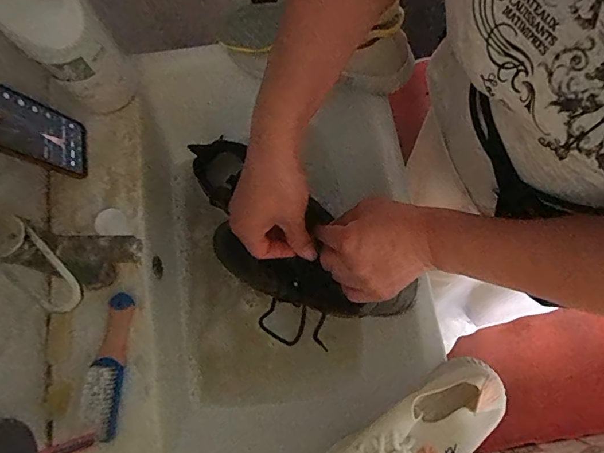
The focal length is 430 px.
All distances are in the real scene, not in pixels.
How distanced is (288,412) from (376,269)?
30.2 cm

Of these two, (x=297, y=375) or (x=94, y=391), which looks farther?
(x=297, y=375)

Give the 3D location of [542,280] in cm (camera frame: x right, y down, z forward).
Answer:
(18.1, 4.1, 31.0)

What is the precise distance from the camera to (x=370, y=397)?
1.906 feet

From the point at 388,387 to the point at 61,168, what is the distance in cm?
50.9

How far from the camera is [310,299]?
1.530 feet

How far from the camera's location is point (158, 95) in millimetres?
657

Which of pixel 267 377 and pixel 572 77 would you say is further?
pixel 267 377

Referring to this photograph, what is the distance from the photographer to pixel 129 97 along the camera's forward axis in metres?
0.626

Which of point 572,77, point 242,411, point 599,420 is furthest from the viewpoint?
point 599,420

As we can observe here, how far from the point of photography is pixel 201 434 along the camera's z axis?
57.1cm

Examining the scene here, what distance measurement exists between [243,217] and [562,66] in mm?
267

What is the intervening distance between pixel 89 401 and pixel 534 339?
1189 millimetres

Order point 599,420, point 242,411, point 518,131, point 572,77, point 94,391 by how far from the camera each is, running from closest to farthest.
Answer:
point 572,77 → point 518,131 → point 94,391 → point 242,411 → point 599,420

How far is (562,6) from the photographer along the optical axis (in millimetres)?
215

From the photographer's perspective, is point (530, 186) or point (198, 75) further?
point (198, 75)

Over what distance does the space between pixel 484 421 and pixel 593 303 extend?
8.04 inches

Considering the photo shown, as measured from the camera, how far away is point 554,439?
118.9 cm

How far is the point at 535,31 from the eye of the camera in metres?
0.239

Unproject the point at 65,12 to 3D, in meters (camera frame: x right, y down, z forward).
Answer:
(-0.249, -0.226, 0.488)

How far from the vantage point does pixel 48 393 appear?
1.716 ft

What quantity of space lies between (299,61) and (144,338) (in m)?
0.387

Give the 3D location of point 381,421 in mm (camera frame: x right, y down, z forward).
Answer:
(82, 201, 438)
